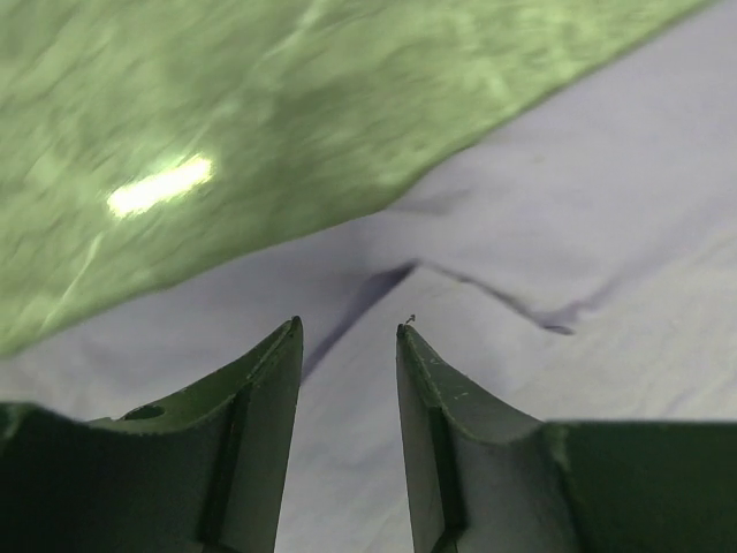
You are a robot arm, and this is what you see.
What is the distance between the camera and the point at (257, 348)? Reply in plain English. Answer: 0.116 metres.
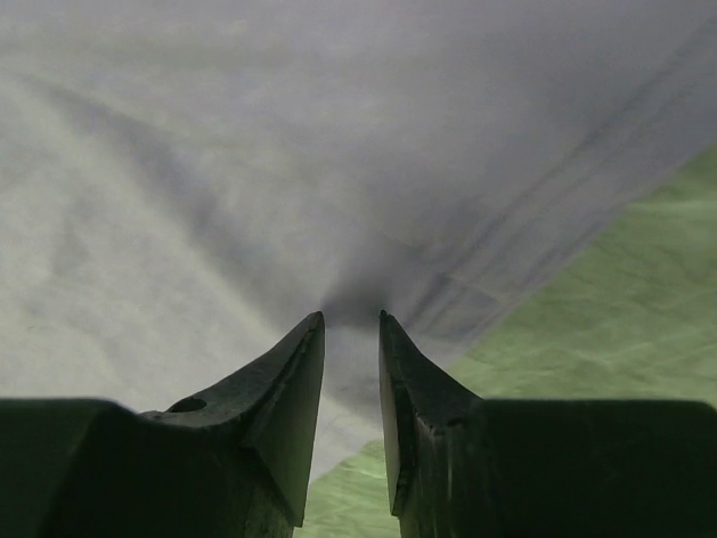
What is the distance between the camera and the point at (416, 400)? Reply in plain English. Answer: 0.078 metres.
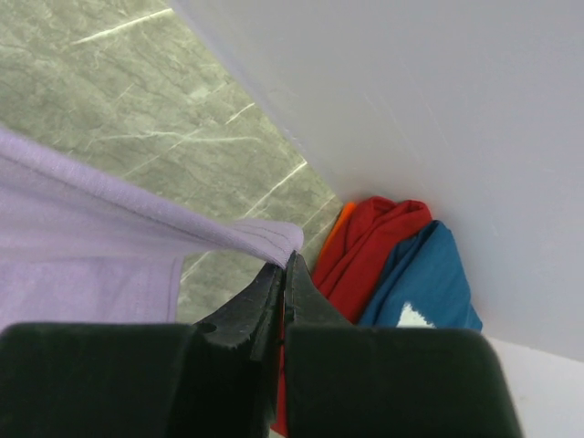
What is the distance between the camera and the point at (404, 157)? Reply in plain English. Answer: 0.263 metres.
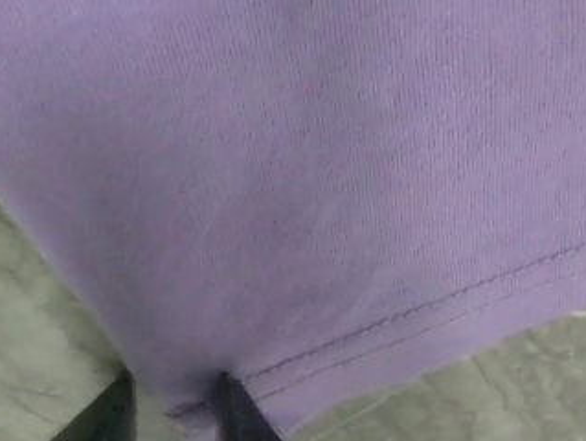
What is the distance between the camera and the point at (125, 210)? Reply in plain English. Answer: 0.115 metres.
